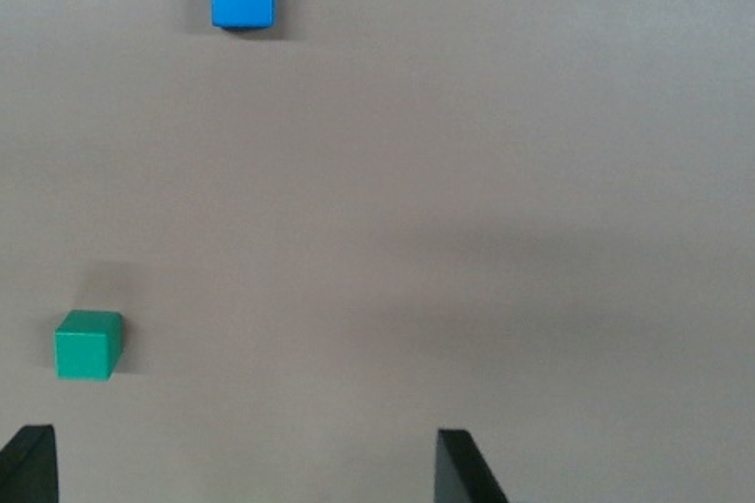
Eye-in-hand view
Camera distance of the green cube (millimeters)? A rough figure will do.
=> 595mm
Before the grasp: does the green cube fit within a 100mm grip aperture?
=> Yes
